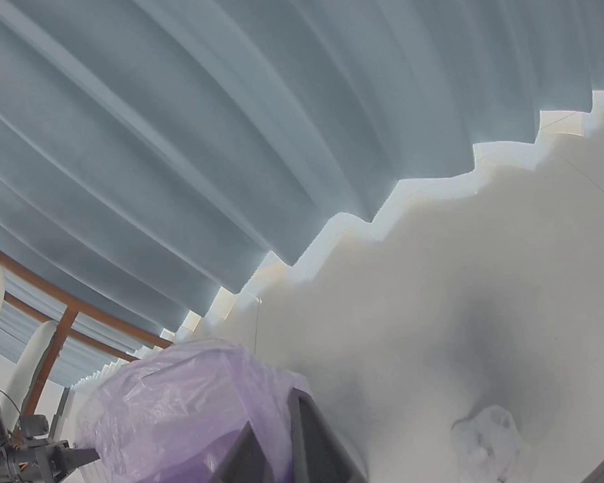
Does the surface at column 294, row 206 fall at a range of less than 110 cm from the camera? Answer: yep
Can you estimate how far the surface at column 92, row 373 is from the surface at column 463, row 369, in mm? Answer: 2227 mm
